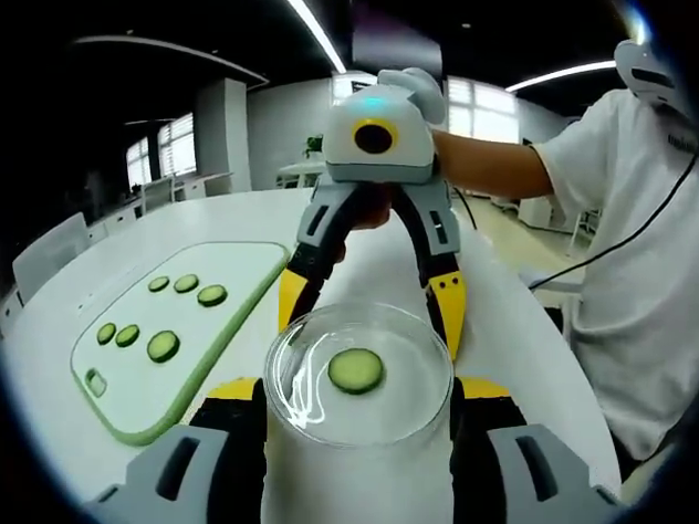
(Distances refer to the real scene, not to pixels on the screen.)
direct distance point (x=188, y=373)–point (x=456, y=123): 5159 mm
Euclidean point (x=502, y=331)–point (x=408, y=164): 145 mm
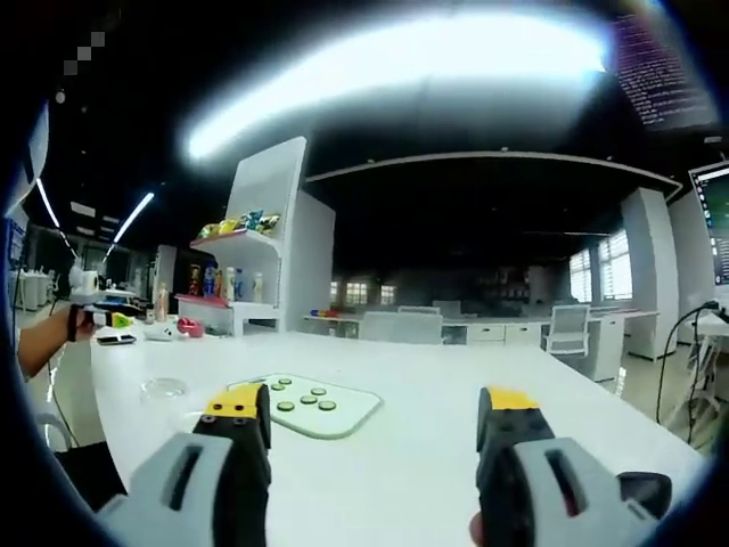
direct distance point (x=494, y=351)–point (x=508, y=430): 953 mm
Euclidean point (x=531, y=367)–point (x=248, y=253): 1534 mm
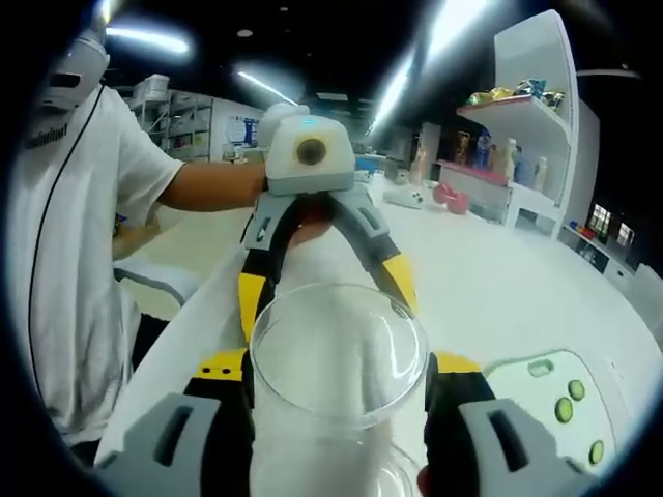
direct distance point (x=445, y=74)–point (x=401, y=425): 4661 mm
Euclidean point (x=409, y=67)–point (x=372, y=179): 3658 mm
